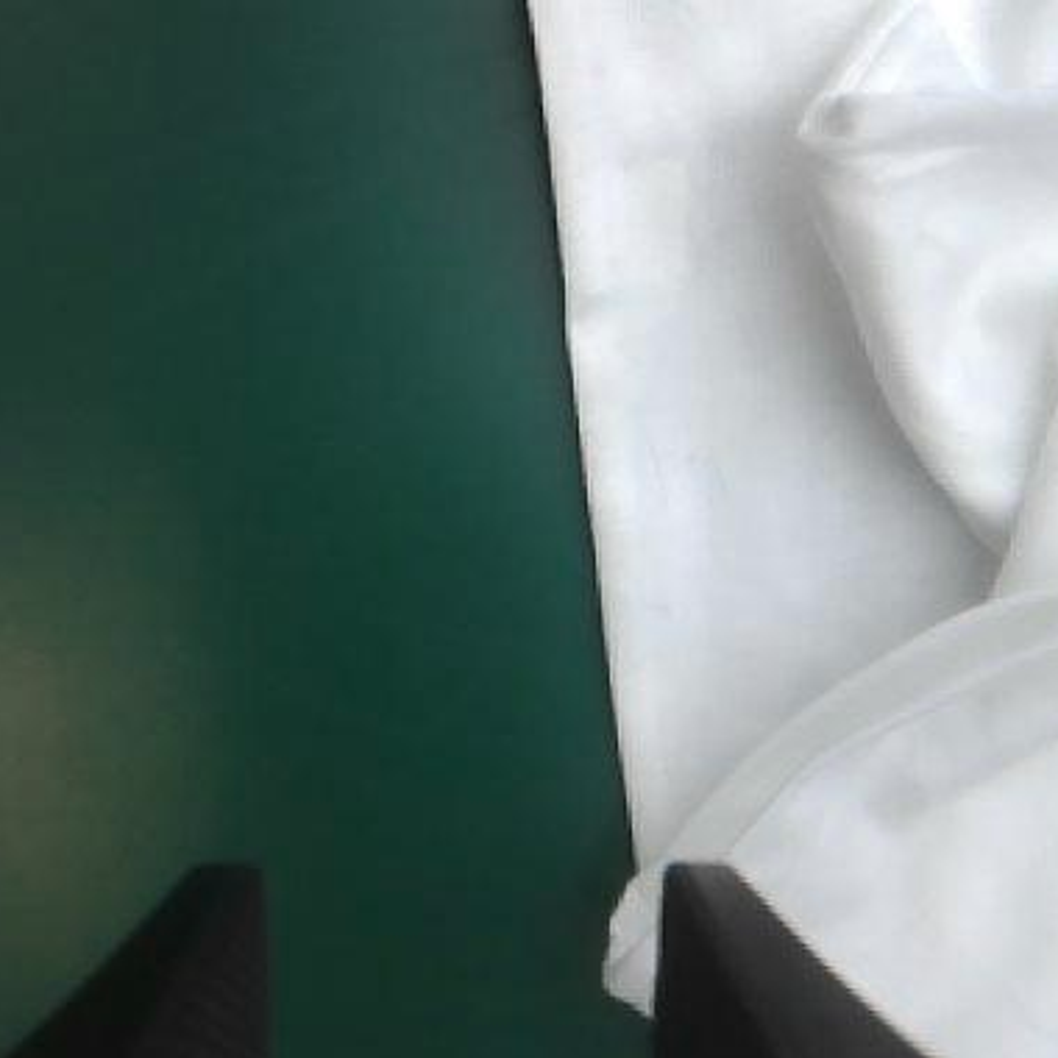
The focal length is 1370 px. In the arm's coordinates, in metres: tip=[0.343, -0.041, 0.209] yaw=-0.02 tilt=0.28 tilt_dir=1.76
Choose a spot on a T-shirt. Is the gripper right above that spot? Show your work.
T-shirt: pixel (973, 555)
Where the gripper would land: (505, 711)
Error right in the picture: about 0.080 m
Error up in the picture: about 0.027 m
Picture right, in the arm's axes = (cos(yaw), sin(yaw)) = (cos(-0.02), sin(-0.02)) = (1.000, -0.020)
Picture up, in the arm's axes = (-sin(yaw), cos(yaw)) = (0.020, 1.000)
Move = error right * picture right + error up * picture up = 0.080 * (1.000, -0.020) + 0.027 * (0.020, 1.000) = (0.081, 0.025) m
New position = tip + move = (0.343, -0.041) + (0.081, 0.025) = (0.424, -0.016) m
Length of the move = sqrt(0.081^2 + 0.025^2) = 0.085 m
Lined up (within 0.02 m)? 0.085 >= 0.02, so no
